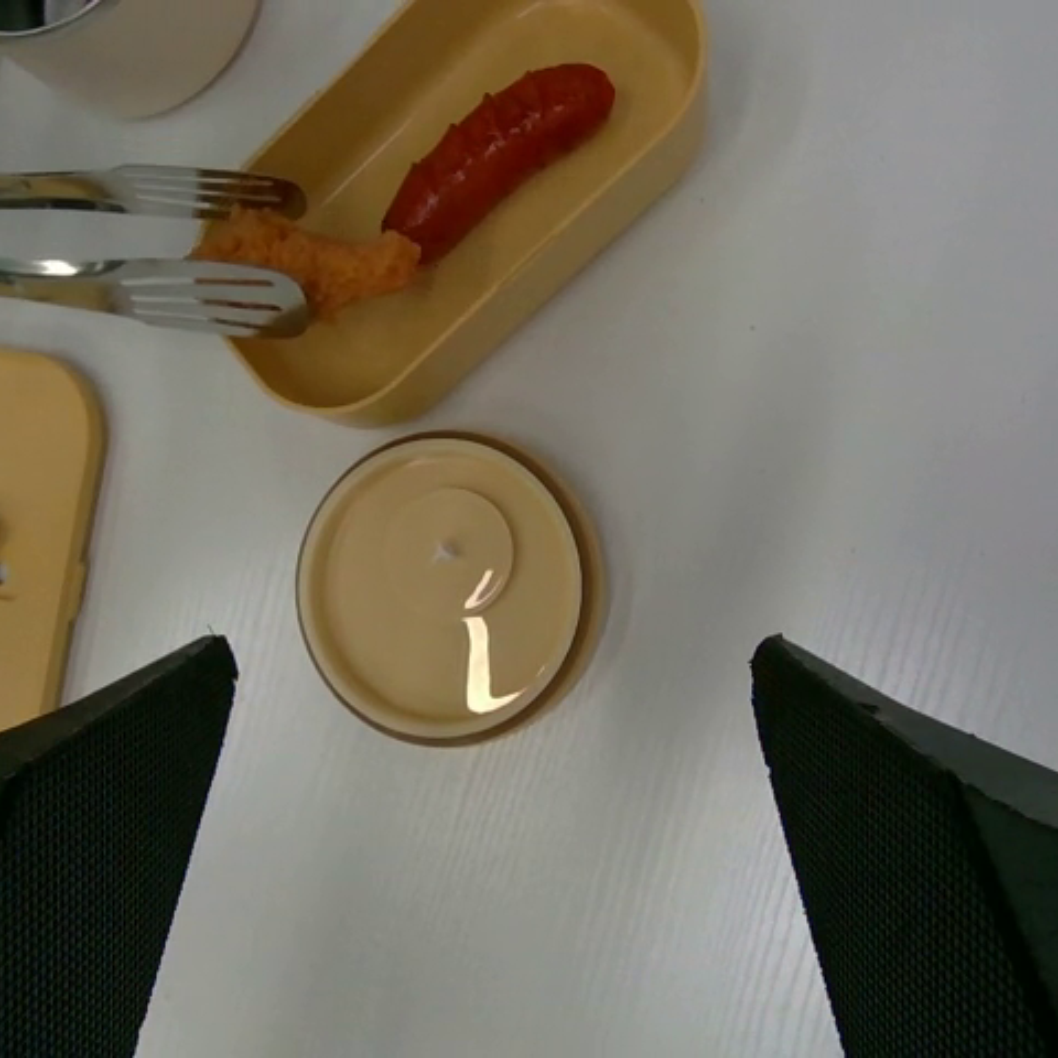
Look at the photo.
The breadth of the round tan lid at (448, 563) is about 10.8 cm.
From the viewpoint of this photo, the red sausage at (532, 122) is 29.1 cm away.
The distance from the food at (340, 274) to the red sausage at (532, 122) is 8.4 cm.
